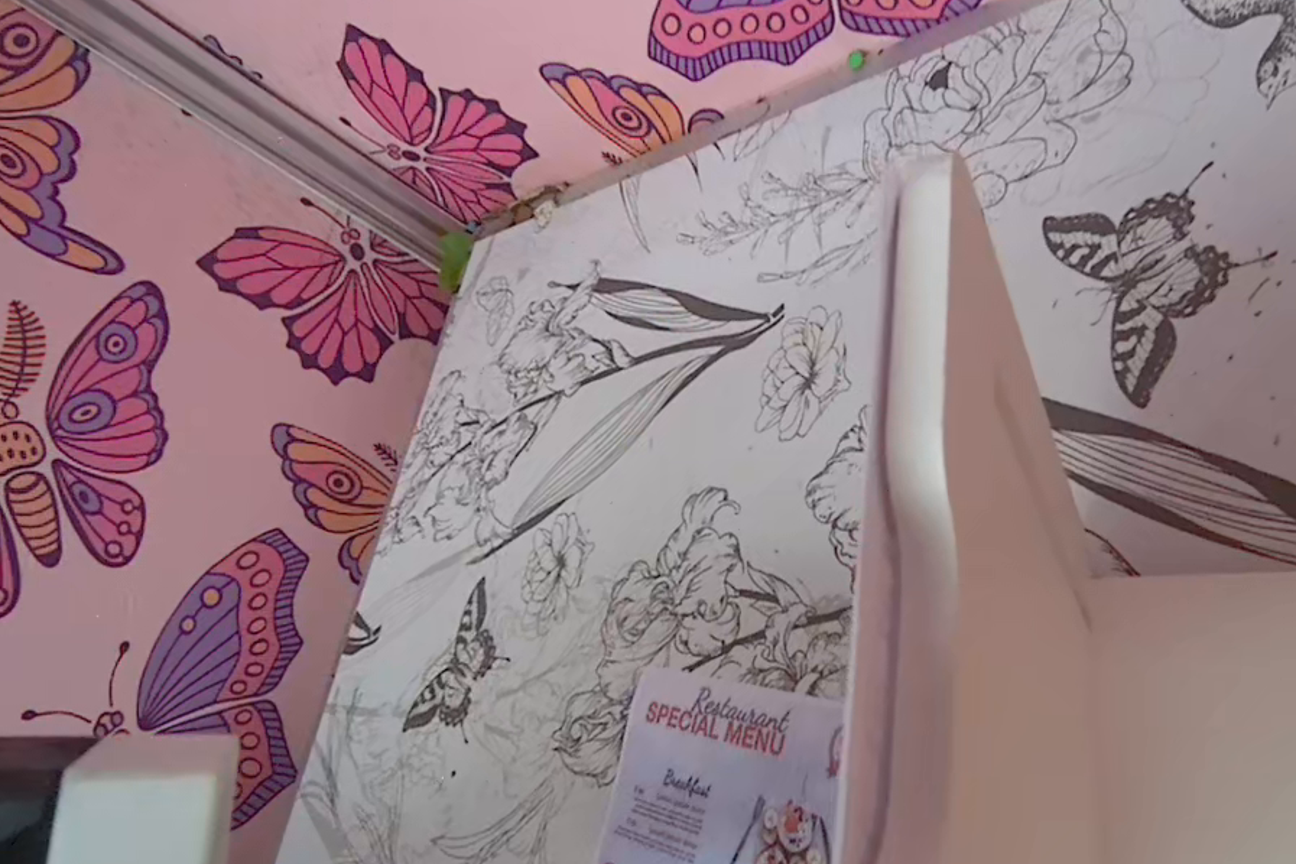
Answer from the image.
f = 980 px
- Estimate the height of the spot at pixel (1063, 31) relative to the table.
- 0.0 centimetres
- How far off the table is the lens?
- 31.6 centimetres
